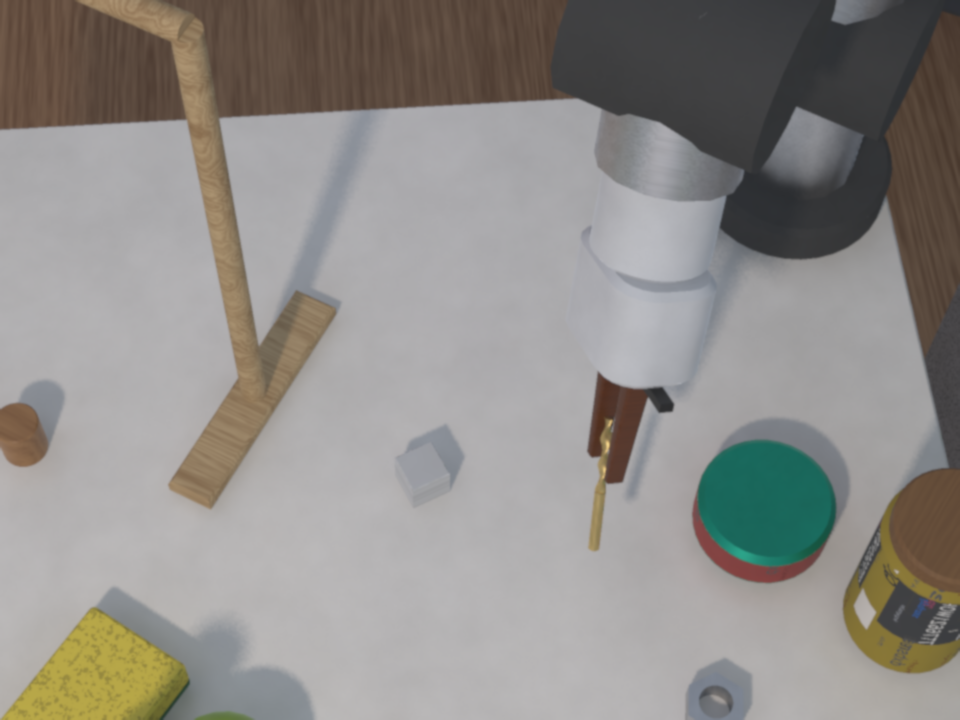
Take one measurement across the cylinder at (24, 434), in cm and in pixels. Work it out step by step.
Actual size ≈ 4.1 cm
Edges: (24, 403), (24, 466)
Size in pixels = 466 - 403 = 63 px
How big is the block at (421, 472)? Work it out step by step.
Actual size ≈ 3.3 cm
Edges: (411, 450), (433, 498)
Size in pixels = √((433 - 411)² + (498 - 450)²) = 53 px
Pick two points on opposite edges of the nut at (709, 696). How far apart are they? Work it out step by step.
Actual size ≈ 3.4 cm
Edges: (685, 696), (743, 696)
Size in pixels = 743 - 685 = 58 px
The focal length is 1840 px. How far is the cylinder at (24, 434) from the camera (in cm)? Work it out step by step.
Depth = focal length × actual size / size in pixels = 1840 × 4.1 / 63 = 119.7 cm
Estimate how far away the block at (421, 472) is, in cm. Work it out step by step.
Depth = focal length × actual size / size in pixels = 1840 × 3.3 / 53 = 114.6 cm
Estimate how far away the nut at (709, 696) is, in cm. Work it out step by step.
Depth = focal length × actual size / size in pixels = 1840 × 3.4 / 58 = 107.9 cm
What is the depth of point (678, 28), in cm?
85.1
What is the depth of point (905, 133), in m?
2.109
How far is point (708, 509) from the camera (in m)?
1.112
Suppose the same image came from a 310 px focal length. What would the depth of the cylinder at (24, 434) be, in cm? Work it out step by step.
Depth = focal length × actual size / size in pixels = 310 × 4.1 / 63 = 20.2 cm
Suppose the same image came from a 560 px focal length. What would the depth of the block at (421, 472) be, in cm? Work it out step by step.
Depth = focal length × actual size / size in pixels = 560 × 3.3 / 53 = 34.9 cm
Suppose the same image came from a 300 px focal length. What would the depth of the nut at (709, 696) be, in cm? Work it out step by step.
Depth = focal length × actual size / size in pixels = 300 × 3.4 / 58 = 17.6 cm
